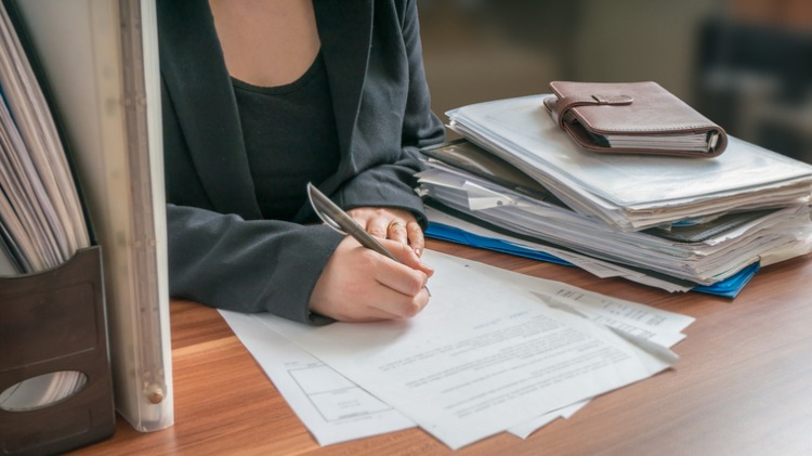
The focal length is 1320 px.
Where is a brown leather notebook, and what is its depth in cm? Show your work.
Position in the image: (632, 120)
Edges: (544, 101), (725, 140)
Apparent size = sqrt((725 - 544)^2 + (140 - 101)^2) = 185 px
Real size: about 17.7 cm
Depth = focal length * real size / apparent size = 1320 * 17.7 / 185 = 126.3 cm
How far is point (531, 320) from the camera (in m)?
1.10
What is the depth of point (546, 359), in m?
1.03
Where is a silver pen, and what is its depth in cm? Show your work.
Position in the image: (344, 222)
Edges: (308, 193), (430, 292)
Apparent size = sqrt((430 - 308)^2 + (292 - 193)^2) = 157 px
Real size: about 12.8 cm
Depth = focal length * real size / apparent size = 1320 * 12.8 / 157 = 107.6 cm
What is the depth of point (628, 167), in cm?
122.7
